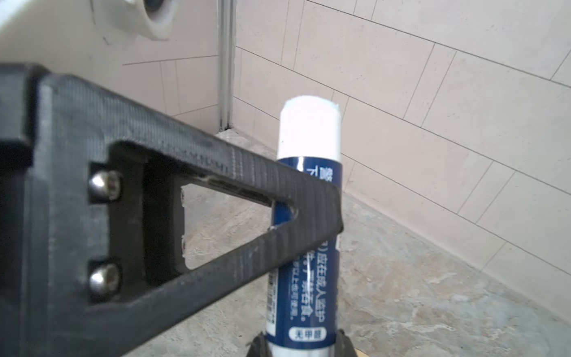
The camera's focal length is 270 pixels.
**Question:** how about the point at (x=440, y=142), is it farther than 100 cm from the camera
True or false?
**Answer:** False.

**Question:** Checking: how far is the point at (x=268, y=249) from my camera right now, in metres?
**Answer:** 0.078 m.

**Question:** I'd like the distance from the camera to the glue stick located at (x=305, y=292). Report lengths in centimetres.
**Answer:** 8.5 cm.

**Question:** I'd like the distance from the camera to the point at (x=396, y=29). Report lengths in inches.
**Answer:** 19.7 in.

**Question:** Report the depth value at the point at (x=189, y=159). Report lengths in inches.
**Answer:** 3.0 in.

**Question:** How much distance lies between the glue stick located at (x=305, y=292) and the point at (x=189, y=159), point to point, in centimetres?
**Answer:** 5.1 cm.

